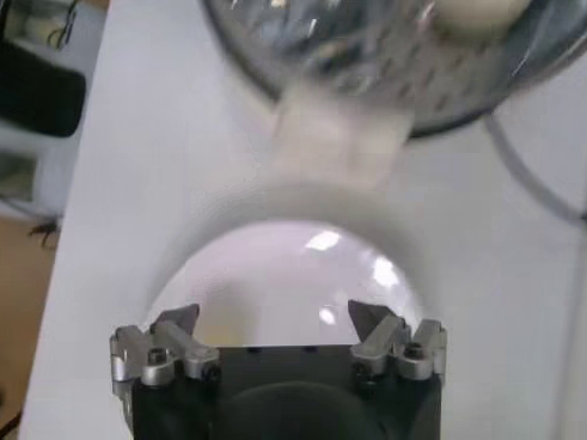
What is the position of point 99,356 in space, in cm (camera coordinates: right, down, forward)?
(-21.5, 15.2, 41.7)

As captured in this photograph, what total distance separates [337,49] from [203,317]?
11.75 inches

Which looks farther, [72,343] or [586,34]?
[72,343]

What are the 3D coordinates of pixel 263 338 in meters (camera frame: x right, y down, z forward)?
(-0.034, 0.133, 0.436)

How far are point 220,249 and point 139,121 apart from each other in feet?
0.576

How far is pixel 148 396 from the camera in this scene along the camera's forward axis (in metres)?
0.135

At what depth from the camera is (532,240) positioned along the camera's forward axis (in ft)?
1.582

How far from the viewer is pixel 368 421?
127 mm

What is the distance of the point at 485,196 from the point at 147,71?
0.421 meters

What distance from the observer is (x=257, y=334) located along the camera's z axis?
436 mm

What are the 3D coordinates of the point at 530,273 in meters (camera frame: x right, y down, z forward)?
(0.277, 0.063, 0.479)

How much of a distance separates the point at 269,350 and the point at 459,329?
1.200 ft

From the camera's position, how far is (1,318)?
1089 mm

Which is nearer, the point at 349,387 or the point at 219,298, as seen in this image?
the point at 349,387

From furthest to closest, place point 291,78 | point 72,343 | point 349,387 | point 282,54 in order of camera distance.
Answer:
point 72,343 > point 282,54 > point 291,78 > point 349,387

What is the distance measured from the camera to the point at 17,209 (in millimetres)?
913

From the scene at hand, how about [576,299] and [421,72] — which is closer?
[421,72]

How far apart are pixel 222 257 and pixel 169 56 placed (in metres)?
0.241

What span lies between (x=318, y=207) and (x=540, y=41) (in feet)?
0.810

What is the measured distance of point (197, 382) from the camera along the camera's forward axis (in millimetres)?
145

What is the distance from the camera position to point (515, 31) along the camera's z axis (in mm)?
311

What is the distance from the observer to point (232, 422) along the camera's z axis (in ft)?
0.404

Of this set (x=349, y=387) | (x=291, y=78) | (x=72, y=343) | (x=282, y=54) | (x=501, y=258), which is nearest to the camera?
(x=349, y=387)
